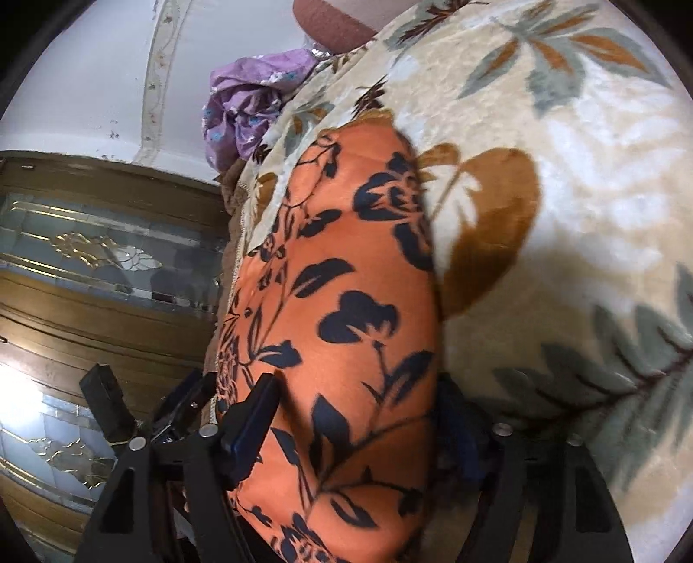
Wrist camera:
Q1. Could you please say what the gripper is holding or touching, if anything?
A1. The gripper appears to be touching an orange cloth with a dark floral pattern.

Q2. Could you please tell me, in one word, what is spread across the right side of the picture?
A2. Blanket

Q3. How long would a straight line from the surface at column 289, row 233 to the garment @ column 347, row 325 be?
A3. roughly 3.4 in

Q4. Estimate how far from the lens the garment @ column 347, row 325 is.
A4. roughly 4.1 in

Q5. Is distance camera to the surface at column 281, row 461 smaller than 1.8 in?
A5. no

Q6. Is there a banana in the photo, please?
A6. No, there is no banana in the photo.

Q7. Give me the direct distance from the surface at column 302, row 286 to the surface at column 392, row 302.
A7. roughly 1.7 in

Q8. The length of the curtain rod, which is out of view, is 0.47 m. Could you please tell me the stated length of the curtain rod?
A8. The stated length of the curtain rod is 0.47 m.

